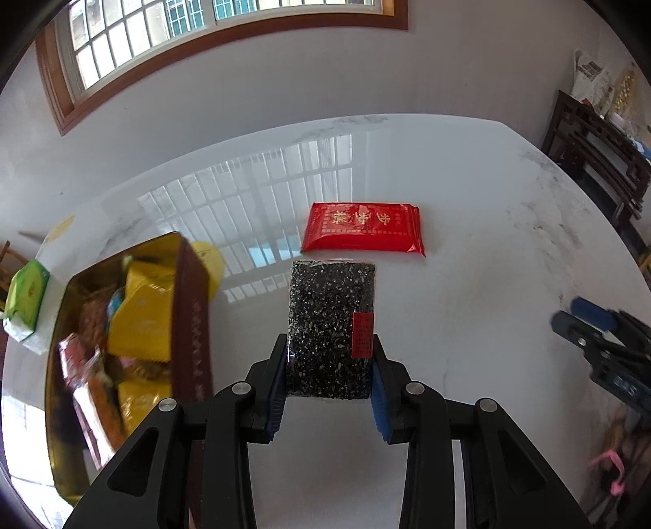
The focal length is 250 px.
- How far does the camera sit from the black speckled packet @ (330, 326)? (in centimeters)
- 9.4cm
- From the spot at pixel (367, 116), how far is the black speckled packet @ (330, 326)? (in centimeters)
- 46.5cm
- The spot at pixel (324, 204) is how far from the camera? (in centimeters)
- 23.8cm
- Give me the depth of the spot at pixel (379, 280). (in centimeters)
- 19.8cm
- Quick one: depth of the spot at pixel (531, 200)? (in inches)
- 10.0in
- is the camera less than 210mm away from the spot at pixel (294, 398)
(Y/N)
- Y
